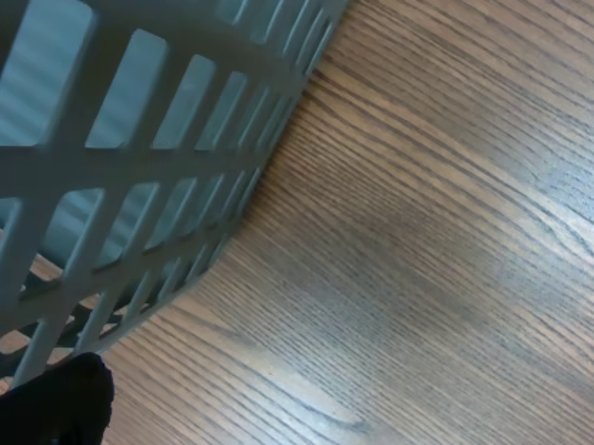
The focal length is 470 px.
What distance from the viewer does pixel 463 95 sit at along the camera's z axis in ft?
0.755

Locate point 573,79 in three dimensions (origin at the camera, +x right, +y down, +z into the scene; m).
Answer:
(0.136, -0.071, 0.213)

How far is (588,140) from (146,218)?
205 mm

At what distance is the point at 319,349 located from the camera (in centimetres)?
26.9

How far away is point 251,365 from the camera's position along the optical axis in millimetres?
284

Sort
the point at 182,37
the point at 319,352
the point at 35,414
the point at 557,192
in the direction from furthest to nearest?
the point at 319,352 → the point at 557,192 → the point at 182,37 → the point at 35,414

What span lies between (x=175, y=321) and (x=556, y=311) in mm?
219

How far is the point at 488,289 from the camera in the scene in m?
0.236

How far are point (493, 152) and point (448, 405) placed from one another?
0.140 m

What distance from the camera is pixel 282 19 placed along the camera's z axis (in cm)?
15.0

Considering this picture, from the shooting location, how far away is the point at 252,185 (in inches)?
9.09

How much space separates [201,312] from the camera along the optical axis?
0.952ft

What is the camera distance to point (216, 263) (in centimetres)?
28.3

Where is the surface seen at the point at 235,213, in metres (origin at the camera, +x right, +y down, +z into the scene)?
(-0.029, -0.004, 0.235)

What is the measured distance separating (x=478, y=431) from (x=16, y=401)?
0.775ft

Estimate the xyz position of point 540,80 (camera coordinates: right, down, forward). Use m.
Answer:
(0.122, -0.071, 0.218)

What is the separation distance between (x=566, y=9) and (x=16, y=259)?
0.803ft

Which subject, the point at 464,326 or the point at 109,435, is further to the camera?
the point at 109,435

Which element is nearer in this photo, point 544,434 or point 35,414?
point 35,414

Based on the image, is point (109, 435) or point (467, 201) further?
point (109, 435)

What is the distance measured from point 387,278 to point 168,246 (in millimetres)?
126

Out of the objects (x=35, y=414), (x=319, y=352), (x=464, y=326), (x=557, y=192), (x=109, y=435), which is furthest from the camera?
(x=109, y=435)

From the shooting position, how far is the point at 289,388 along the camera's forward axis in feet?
0.910
